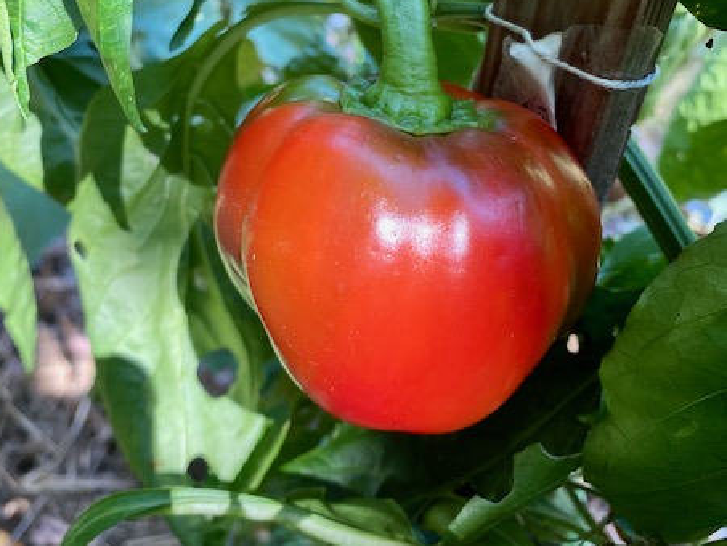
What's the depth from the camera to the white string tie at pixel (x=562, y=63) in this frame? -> 33.2 centimetres.
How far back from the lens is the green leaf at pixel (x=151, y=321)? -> It's 42.0 centimetres away.
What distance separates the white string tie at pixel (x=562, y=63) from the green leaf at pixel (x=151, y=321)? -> Around 14.7 centimetres, point to point.
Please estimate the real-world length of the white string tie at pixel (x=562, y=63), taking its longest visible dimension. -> Roughly 3.7 centimetres.
